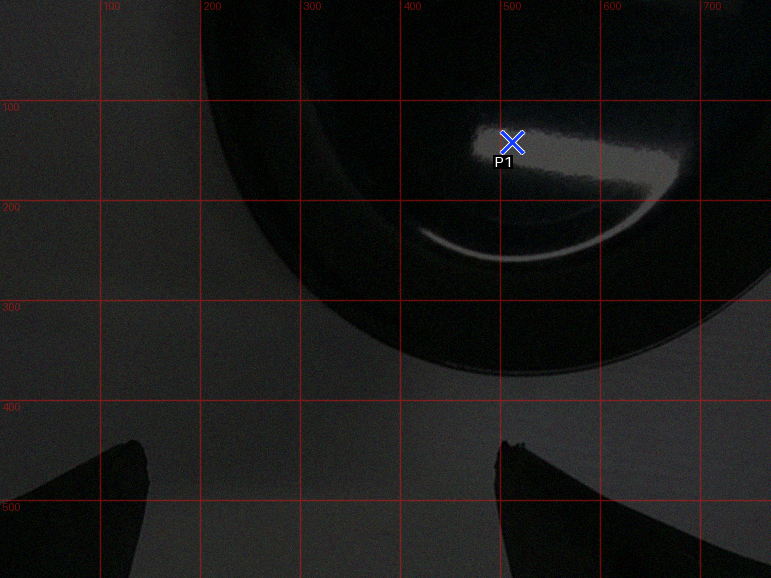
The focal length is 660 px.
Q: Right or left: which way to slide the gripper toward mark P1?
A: right
